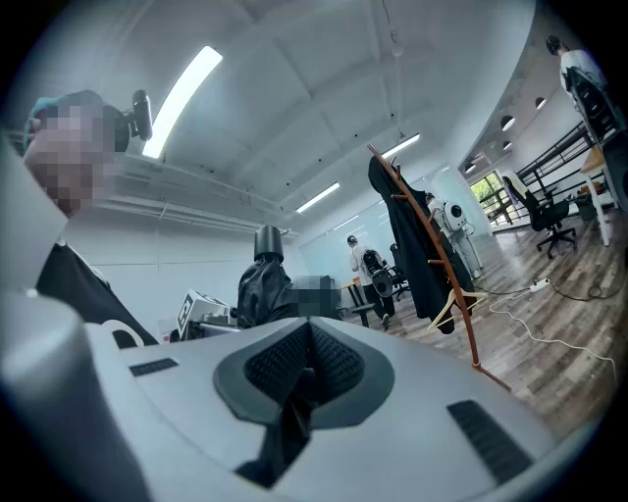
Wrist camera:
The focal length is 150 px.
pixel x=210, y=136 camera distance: 1911mm
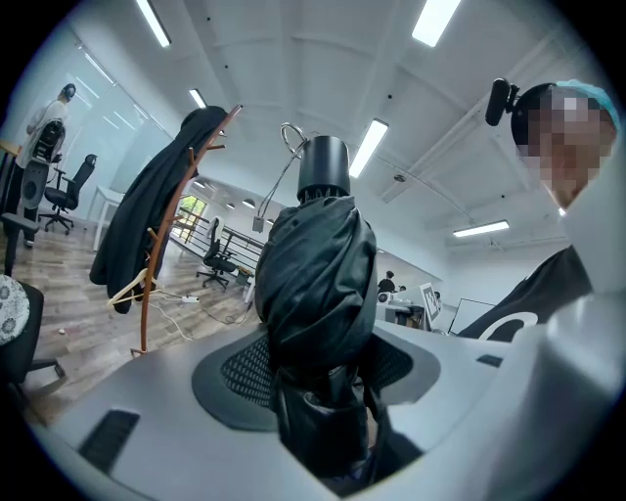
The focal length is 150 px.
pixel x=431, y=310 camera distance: 208mm
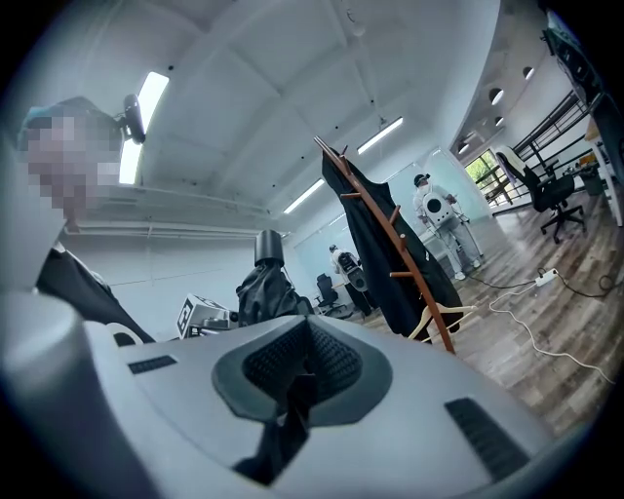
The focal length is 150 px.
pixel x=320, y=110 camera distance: 2394mm
